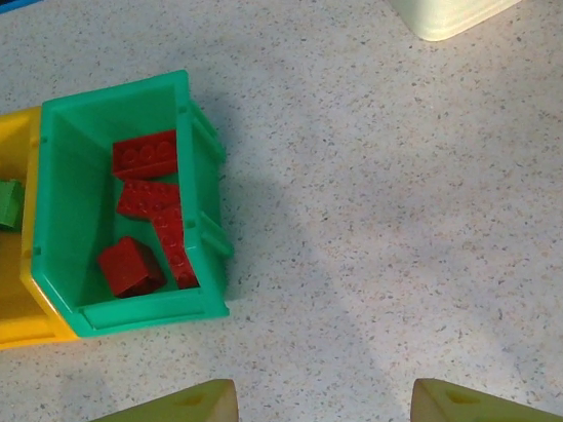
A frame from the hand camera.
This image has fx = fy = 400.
<question>Which direction in the camera image, right or left, would you advise sending the gripper so it ends up nearer the small green plastic brick at column 4, row 192?</question>
<answer>Left</answer>
<question>Turned upside down, would this picture show the small green plastic brick at column 4, row 192 on the gripper's right?</question>
<answer>Yes</answer>
<question>After the wrist spins the camera 180 degrees about its viewing axis, where does the green container at column 80, row 223 appear, left or right?</question>
<answer>Right</answer>
